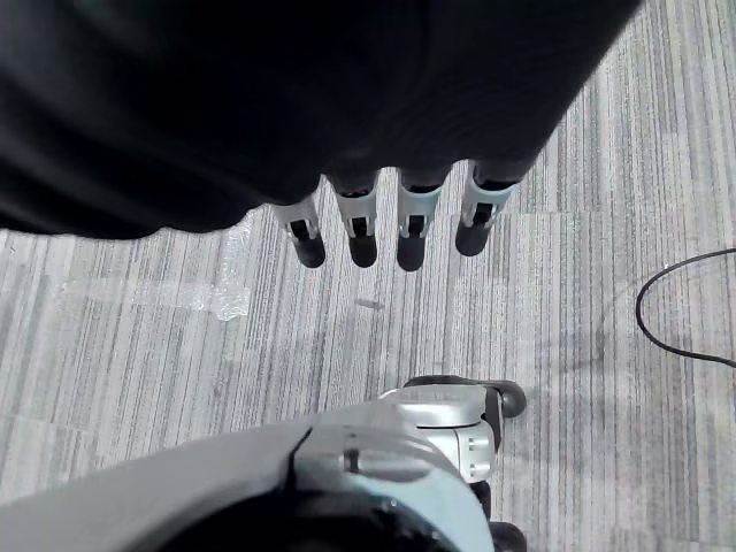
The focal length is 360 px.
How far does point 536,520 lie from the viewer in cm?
53.9

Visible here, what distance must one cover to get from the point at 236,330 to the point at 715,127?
33.75 inches

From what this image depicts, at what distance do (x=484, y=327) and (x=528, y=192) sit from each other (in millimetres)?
235

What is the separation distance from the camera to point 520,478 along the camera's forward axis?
0.551 m

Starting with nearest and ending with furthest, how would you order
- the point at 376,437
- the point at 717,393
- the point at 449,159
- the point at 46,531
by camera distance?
1. the point at 46,531
2. the point at 449,159
3. the point at 376,437
4. the point at 717,393

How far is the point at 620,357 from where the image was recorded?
1.752ft

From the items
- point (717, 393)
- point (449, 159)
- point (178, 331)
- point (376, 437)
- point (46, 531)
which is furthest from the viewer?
point (178, 331)

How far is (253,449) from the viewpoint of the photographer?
8.9cm

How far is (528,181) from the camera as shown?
603mm

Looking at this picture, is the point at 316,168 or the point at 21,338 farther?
the point at 21,338

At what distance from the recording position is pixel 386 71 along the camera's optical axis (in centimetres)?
6.3

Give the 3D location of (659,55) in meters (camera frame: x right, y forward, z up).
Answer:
(0.501, 0.580, 0.385)

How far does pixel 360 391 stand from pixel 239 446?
0.550 metres

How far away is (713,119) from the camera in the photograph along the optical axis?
1.813 ft

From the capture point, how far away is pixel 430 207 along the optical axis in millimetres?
160

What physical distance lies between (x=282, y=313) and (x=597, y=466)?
1.794ft

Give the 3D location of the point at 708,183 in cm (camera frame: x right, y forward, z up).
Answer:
(54.1, 54.3, 16.6)

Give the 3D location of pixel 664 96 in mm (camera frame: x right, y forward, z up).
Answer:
(497, 571, 312)

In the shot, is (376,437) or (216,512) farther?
(376,437)

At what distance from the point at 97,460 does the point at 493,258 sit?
32.72 inches

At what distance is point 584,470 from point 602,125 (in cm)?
53.6

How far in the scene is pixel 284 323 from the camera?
2.199ft

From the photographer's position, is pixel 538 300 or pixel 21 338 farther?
pixel 21 338
